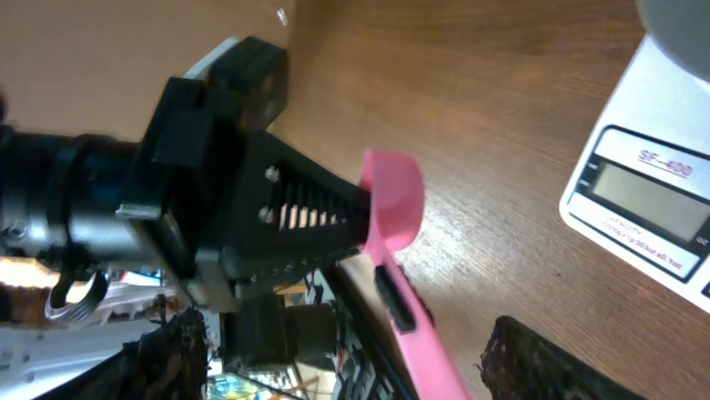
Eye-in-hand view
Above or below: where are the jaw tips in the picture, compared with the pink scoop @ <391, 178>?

below

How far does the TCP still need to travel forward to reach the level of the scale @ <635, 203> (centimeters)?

around 9.6 cm

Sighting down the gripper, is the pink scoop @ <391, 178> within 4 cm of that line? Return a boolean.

true

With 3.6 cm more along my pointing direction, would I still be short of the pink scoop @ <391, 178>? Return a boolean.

true

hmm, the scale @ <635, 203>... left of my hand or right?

right

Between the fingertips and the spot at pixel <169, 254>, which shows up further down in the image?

the fingertips

